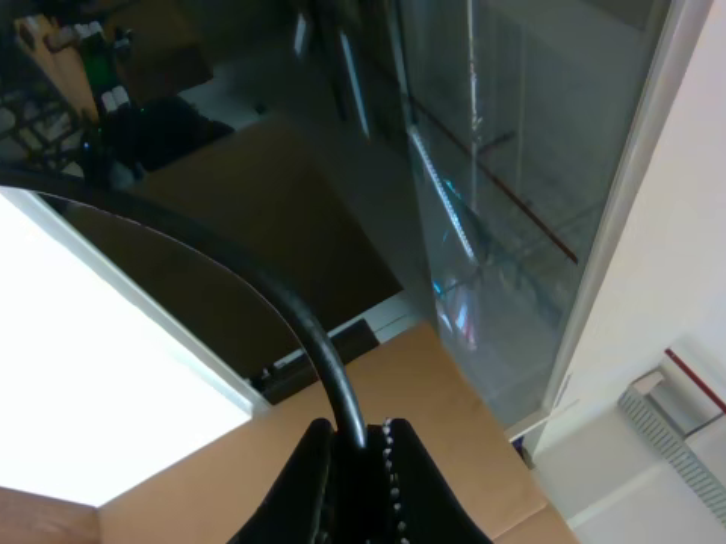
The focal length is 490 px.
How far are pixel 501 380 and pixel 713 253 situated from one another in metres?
1.072

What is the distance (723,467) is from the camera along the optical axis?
2694 millimetres

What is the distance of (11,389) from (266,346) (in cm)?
46.2

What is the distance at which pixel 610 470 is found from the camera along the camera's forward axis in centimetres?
303.7

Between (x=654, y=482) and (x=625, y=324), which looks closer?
(x=625, y=324)

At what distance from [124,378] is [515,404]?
6.971 ft

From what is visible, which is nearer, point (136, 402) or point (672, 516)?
point (136, 402)

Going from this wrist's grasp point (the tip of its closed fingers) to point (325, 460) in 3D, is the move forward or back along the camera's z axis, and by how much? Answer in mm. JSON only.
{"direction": "back", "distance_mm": 19}

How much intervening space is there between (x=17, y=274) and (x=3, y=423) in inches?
11.42

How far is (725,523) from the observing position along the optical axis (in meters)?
2.719

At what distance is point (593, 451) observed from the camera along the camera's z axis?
3113mm

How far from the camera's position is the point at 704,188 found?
1.215 meters

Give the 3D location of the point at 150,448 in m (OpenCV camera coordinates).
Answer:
(-0.399, 0.331, 0.915)

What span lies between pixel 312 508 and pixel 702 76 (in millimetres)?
1062

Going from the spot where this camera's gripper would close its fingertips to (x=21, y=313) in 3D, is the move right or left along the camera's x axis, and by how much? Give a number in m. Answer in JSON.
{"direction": "left", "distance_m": 0.398}

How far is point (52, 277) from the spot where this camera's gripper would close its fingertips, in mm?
579

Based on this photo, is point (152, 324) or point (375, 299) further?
point (375, 299)

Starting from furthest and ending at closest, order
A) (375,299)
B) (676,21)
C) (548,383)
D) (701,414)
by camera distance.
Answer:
(701,414) > (548,383) > (375,299) > (676,21)

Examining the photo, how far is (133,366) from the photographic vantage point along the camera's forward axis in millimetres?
731

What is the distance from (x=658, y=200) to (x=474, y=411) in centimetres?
69.1

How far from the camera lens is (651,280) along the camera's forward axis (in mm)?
1565

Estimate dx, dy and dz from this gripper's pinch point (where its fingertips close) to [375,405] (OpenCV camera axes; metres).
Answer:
(0.026, 0.228, 0.865)

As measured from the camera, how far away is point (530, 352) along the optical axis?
2.084 m

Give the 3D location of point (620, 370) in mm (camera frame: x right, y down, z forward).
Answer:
(1275, 490, 2418)

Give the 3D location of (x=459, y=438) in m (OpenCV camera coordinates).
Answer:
(0.174, 0.304, 0.891)

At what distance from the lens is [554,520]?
0.792m

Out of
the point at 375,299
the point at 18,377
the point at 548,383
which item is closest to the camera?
the point at 18,377
